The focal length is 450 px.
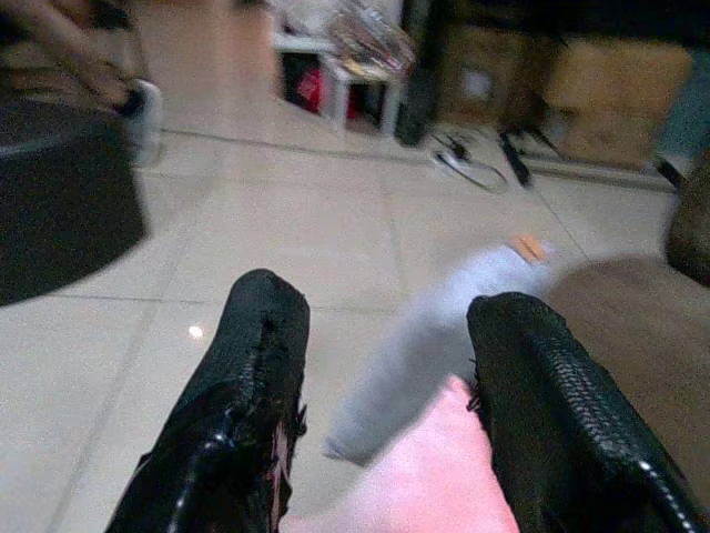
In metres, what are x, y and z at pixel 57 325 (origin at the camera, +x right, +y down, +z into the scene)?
(-0.632, 0.128, 0.950)

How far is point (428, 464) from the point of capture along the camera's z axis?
43.5 centimetres

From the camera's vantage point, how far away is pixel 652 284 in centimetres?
56.9

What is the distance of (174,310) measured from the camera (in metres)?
1.015

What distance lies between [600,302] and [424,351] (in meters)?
0.214

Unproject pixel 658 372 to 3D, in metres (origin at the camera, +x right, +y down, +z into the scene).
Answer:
(0.285, 0.102, 0.431)

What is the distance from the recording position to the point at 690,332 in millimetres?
481

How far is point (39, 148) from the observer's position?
2.889ft

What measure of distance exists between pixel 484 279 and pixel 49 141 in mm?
873

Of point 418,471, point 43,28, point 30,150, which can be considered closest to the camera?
point 418,471

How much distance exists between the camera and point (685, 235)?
0.607m

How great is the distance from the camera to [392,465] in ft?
1.557

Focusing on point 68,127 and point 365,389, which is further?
point 68,127

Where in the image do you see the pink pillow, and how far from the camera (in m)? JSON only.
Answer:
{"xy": [427, 478], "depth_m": 0.425}

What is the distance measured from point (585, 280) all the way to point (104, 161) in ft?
3.211

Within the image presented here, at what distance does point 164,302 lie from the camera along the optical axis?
103.1cm

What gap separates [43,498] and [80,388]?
0.199 meters

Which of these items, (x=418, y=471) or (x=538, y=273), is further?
(x=538, y=273)
